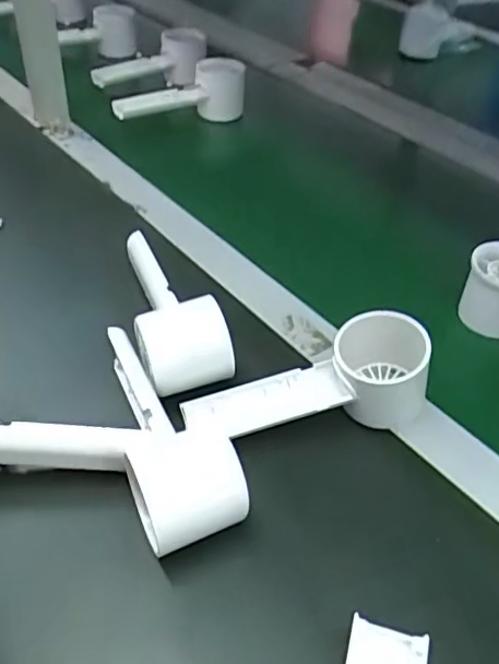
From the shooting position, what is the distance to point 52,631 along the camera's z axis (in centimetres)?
35.8

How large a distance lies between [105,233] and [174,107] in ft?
0.730

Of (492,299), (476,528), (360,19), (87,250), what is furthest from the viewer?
(360,19)

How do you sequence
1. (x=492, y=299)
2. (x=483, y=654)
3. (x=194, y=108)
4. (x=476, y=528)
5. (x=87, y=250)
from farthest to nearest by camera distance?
(x=194, y=108) → (x=87, y=250) → (x=492, y=299) → (x=476, y=528) → (x=483, y=654)

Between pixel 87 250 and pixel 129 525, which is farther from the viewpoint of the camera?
pixel 87 250

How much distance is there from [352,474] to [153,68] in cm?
58.7

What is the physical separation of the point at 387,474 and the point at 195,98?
0.495 metres

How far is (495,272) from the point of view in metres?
0.450

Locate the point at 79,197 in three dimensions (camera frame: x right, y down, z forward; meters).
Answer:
(-0.160, -0.127, 0.574)

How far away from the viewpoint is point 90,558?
1.188ft

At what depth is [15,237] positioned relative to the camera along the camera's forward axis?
0.548 metres

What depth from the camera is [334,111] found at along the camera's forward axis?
30.03 inches

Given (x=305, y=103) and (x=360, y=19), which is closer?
(x=305, y=103)

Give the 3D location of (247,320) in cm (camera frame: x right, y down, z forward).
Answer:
(-0.2, -0.9, 47.2)

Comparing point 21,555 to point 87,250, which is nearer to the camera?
point 21,555

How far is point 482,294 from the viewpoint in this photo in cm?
45.4

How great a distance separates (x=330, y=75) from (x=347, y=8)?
1085mm

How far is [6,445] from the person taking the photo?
1.122 feet

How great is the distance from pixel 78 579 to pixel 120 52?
2.252 ft

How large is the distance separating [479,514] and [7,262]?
424 millimetres

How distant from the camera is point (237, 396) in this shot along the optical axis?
1.282ft

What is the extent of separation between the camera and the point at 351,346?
0.399 metres

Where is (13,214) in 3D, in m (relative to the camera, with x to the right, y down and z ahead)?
(-0.217, -0.108, 0.564)
